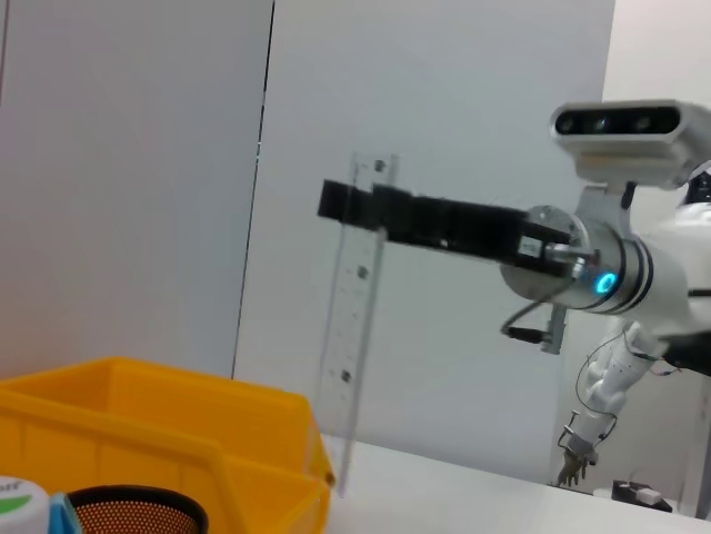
how far away is the spot at (403, 132) from the camera in this shot
[cm] A rough figure will do. Number only.
80
What distance separates the spot at (123, 362) from the camera? [cm] A rough figure will do. Number only.
58
Depth to the spot at (623, 90), please. [cm] A rough figure will do. Number only.
234
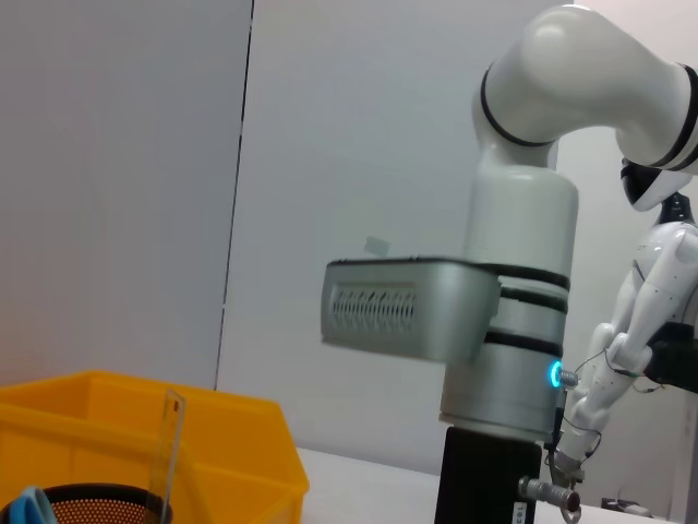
how far away is the yellow bin located at (217, 457) from the camera in this shot
[cm] A rough figure will do. Number only.
55
What distance separates the spot at (632, 474) from the camera? [cm] A rough figure will do. Number only.
220
Depth to the spot at (664, 241), please. [cm] A rough figure will do. Number only.
182
